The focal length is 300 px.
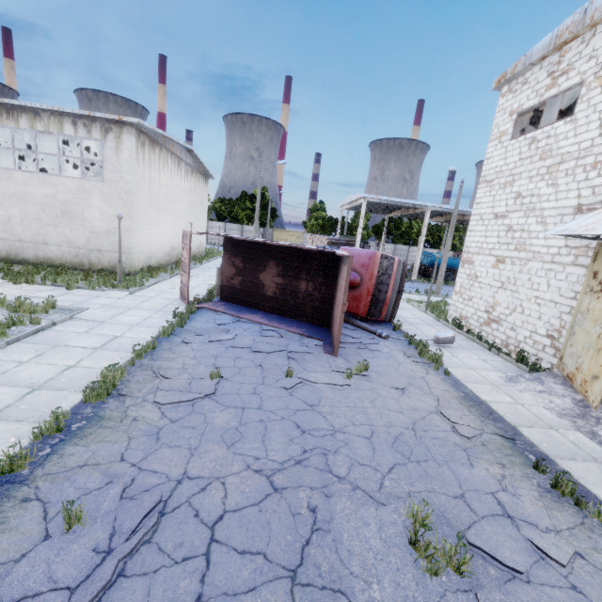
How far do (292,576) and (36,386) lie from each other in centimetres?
599

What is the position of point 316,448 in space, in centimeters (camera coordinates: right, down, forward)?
(27, 256, 523)

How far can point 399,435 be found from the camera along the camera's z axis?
5.88 m

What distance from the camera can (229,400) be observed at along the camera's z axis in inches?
249

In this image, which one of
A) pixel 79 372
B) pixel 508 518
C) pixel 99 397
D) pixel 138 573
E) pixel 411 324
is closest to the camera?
pixel 138 573

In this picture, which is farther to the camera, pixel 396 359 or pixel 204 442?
pixel 396 359

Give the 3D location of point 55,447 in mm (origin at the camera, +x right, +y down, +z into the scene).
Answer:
(-3705, 2211, 4551)

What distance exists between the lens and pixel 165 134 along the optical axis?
18.1 metres

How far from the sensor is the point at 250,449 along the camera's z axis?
16.4ft

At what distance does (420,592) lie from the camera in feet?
10.5

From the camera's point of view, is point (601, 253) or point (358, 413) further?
point (601, 253)

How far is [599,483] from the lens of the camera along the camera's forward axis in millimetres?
5227

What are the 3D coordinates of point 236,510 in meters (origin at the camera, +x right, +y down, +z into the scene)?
(-0.84, 2.72, 3.91)

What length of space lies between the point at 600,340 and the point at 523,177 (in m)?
7.29

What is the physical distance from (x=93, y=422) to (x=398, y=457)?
17.4 ft

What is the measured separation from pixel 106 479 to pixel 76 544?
0.82 meters

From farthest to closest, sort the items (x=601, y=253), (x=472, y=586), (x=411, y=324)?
(x=411, y=324) → (x=601, y=253) → (x=472, y=586)

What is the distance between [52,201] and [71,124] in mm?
4048

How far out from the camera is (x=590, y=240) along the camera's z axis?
8.93m

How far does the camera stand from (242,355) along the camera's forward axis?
8.62 meters

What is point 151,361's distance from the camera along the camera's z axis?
298 inches

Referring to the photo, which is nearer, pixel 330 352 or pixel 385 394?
pixel 385 394

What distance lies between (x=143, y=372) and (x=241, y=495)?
4143 millimetres
